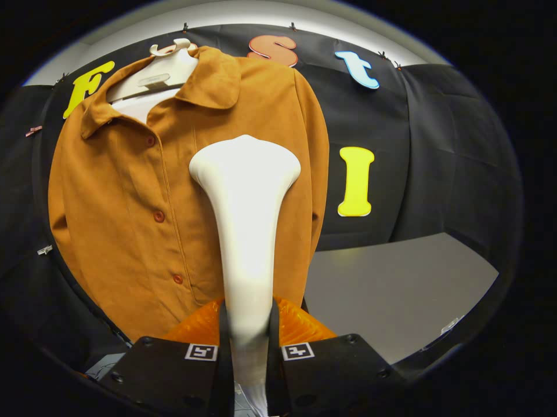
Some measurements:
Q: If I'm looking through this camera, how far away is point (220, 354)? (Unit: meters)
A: Roughly 0.056 meters from the viewpoint.
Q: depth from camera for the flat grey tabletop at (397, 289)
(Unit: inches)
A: Somewhere near 9.2 inches.
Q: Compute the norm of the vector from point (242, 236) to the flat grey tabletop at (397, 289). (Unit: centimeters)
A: ~28.2 centimeters
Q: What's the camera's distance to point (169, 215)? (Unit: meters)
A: Around 0.184 meters.
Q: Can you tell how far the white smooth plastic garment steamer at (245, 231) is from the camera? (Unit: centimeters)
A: Somewhere near 11.4 centimeters.
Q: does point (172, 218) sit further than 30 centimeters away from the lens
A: no
